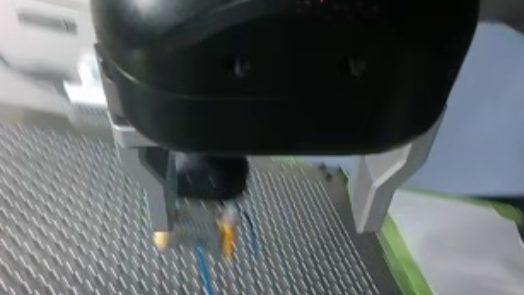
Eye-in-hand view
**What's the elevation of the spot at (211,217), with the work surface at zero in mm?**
119 millimetres

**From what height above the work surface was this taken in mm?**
340 millimetres

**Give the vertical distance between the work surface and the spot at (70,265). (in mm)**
0 millimetres

